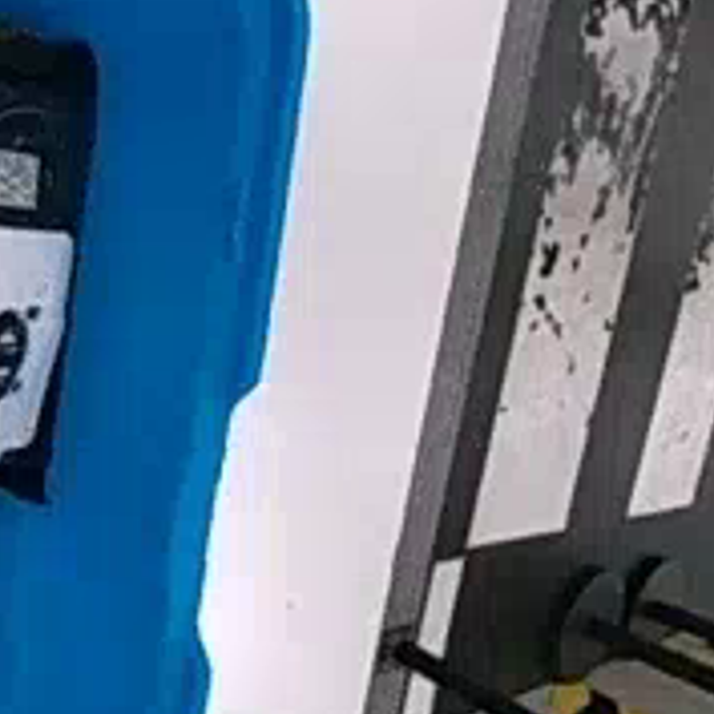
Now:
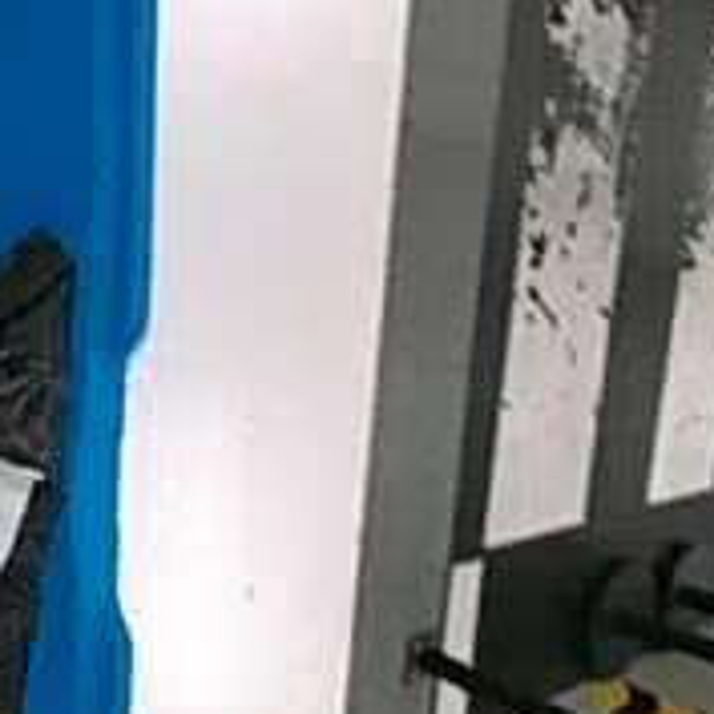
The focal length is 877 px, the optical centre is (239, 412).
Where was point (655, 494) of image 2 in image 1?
[635, 507]
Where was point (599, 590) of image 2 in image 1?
[570, 597]
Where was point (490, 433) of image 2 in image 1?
[484, 437]
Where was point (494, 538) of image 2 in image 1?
[476, 539]
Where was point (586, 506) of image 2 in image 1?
[569, 514]
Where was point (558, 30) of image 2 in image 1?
[593, 41]
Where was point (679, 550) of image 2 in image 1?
[652, 563]
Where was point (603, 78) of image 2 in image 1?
[630, 93]
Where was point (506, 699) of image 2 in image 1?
[472, 695]
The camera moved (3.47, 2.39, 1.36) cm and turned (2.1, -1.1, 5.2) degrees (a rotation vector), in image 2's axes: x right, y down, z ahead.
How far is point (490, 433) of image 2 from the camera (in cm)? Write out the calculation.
Match in image 1: (484, 437)
Lens distortion: small
Without the rotation = (484, 437) rotated by (-2.1, 1.1, -5.2) degrees = (505, 446)
Shift in x = 505 - 490 = 15 px
Pixels from centre = 505 - 239 = 266 px
Depth = (focal length * move right - pixels from centre * move ahead) / shift = (877 * 3.47 - 266 * 1.36) / 15 = (3043.19 - 361.76) / 15 = 2681.43 / 15 = 178.8 cm
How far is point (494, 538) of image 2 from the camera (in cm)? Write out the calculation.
Match in image 1: (476, 539)
Lens distortion: small
Without the rotation = (476, 539) rotated by (-2.1, 1.1, -5.2) degrees = (508, 550)
Shift in x = 508 - 494 = 14 px
Pixels from centre = 508 - 239 = 269 px
Depth = (focal length * move right - pixels from centre * move ahead) / shift = (877 * 3.47 - 269 * 1.36) / 14 = (3043.19 - 365.84) / 14 = 2677.35 / 14 = 191.2 cm
